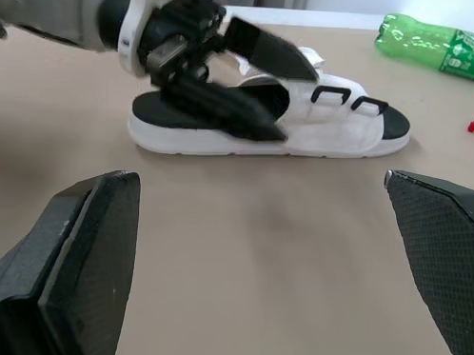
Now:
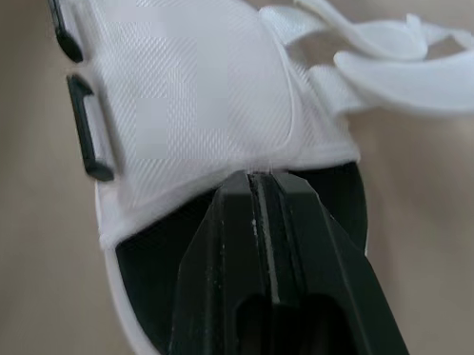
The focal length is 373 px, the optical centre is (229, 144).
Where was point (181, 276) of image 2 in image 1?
on the gripper
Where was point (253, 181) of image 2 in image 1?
on the gripper
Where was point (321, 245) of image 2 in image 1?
on the gripper
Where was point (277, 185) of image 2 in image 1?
on the gripper
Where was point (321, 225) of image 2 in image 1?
on the gripper
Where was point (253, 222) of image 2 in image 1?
on the gripper
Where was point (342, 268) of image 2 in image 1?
on the gripper
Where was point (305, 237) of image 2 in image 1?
on the gripper
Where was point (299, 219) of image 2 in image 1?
on the gripper
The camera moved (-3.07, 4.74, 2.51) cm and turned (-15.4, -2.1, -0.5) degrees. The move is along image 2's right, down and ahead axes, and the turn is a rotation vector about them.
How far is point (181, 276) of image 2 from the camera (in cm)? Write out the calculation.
In image 1: it moves with the camera, so can't triangulate
Depth by eye ~ 6.3 cm
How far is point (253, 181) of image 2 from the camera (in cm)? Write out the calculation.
In image 1: it moves with the camera, so can't triangulate
Depth by eye ~ 8.1 cm
